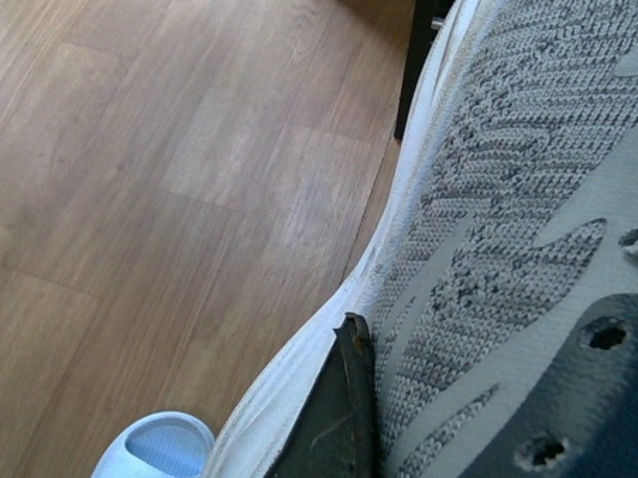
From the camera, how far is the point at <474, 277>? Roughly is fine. 0.08 m.
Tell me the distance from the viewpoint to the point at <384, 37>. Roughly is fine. 0.70 m.
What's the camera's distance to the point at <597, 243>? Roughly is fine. 0.07 m.
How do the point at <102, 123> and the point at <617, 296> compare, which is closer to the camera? The point at <617, 296>.
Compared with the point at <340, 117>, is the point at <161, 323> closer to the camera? Yes.
